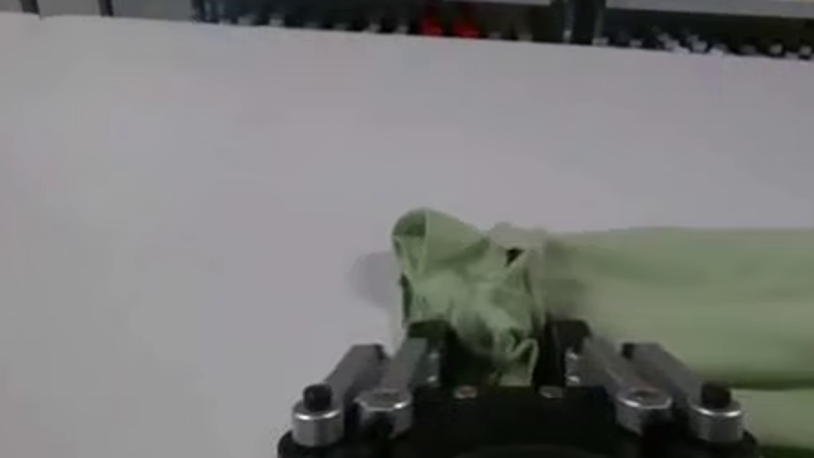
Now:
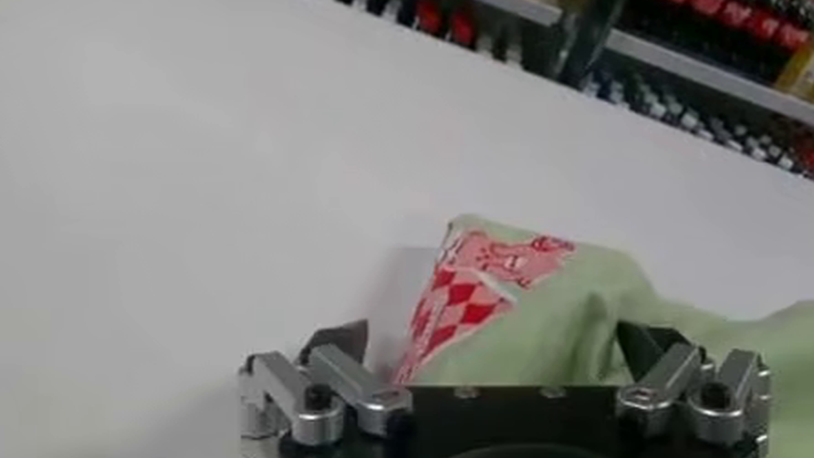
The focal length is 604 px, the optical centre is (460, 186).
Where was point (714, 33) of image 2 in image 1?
out of view
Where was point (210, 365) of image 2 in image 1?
[215, 324]
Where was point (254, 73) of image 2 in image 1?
[243, 104]
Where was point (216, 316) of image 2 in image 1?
[218, 289]
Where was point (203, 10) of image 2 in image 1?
[195, 67]
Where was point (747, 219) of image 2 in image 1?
[747, 112]
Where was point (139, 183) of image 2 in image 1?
[148, 207]
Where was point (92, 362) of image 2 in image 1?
[116, 338]
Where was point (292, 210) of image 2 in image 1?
[282, 199]
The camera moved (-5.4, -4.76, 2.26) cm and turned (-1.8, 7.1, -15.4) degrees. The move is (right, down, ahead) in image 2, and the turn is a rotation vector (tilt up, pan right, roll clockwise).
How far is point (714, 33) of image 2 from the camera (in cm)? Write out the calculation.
Match in image 1: out of view, so can't triangulate
Depth by eye ≈ 130.0 cm
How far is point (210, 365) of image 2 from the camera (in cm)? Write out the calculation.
Match in image 1: (215, 324)
Lens distortion: small
With the camera's turn undone = (215, 324) rotated by (1.8, -7.1, 15.4) degrees = (97, 228)
Shift in y = 228 − 365 = -137 px
Pixels from centre = 228 − 186 = 42 px
Depth = (focal length × move down − pixels from centre × move ahead) / shift = (604 × (-4.76) − 42 × 2.26) / (-137) = (-2875.04 − 94.92) / (-137) = -2969.96 / (-137) = 21.7 cm
